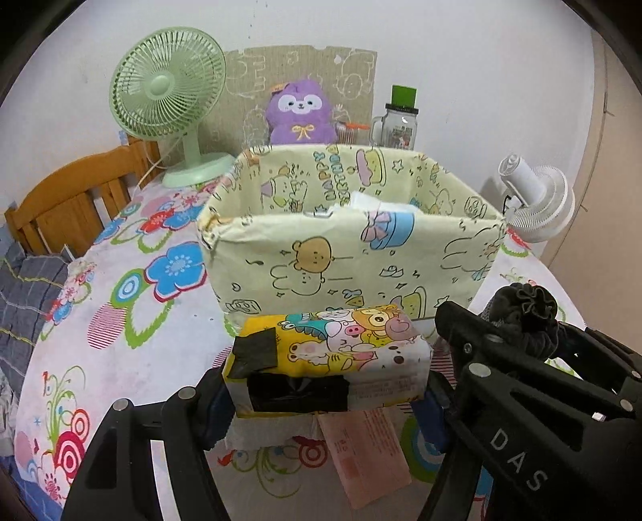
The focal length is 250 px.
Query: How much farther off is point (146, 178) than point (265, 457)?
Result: Around 14.4 inches
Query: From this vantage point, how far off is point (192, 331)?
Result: Around 7.0 inches
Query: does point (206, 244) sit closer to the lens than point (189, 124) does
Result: Yes
